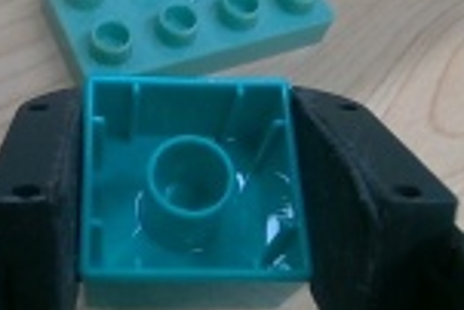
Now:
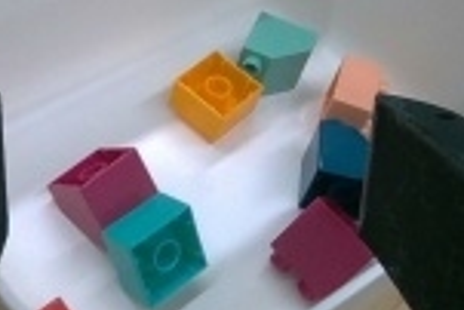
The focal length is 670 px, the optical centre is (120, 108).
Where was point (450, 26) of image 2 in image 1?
out of view
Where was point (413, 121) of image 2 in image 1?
on the gripper
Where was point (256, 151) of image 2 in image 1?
out of view
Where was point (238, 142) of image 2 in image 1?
out of view
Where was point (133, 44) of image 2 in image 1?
out of view
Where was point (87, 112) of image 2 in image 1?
out of view
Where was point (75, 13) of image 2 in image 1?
out of view
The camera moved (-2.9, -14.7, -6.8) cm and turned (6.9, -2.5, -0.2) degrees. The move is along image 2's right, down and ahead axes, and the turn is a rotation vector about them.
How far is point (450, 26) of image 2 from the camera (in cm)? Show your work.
Match in image 1: out of view, so can't triangulate
Depth ≈ 31.1 cm
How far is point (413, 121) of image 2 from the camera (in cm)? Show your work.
Match in image 1: it moves with the camera, so can't triangulate
Depth ≈ 9.0 cm
